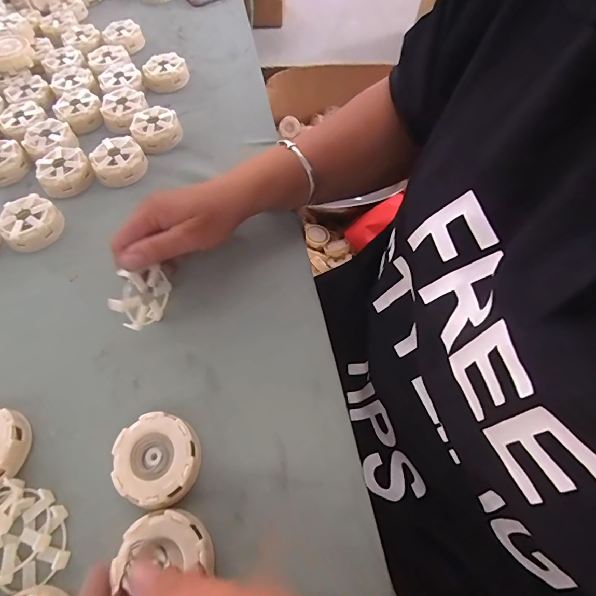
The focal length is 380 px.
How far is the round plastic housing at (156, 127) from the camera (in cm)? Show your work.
Opposite edges: (131, 137), (178, 118)
True span: about 6.5 cm
Apparent span = sqrt((178 - 131)^2 + (137 - 118)^2) = 51 px
Depth = focal length * true span / apparent span = 380 * 6.5 / 51 = 48.4 cm
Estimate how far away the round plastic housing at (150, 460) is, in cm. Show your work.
Opposite edges: (154, 411), (154, 510)
True span: about 7.4 cm
Apparent span = 510 - 411 = 99 px
Depth = focal length * true span / apparent span = 380 * 7.4 / 99 = 28.4 cm
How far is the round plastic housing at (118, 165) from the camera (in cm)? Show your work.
Opposite edges: (90, 161), (148, 162)
True span: about 7.1 cm
Apparent span = sqrt((148 - 90)^2 + (162 - 161)^2) = 58 px
Depth = focal length * true span / apparent span = 380 * 7.1 / 58 = 46.5 cm
